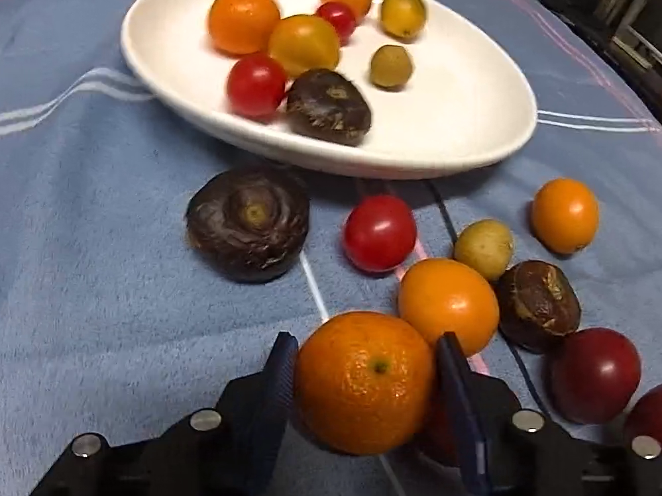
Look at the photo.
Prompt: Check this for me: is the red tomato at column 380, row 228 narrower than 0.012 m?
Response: Nope.

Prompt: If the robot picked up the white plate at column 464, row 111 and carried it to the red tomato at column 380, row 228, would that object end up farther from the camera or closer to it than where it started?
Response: closer

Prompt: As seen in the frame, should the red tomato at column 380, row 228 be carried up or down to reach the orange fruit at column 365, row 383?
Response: down

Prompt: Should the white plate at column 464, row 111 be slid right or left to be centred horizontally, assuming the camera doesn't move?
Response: left

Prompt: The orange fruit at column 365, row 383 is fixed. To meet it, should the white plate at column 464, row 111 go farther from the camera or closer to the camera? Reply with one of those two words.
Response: closer

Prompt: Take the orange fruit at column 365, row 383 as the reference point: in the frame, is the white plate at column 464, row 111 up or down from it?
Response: up

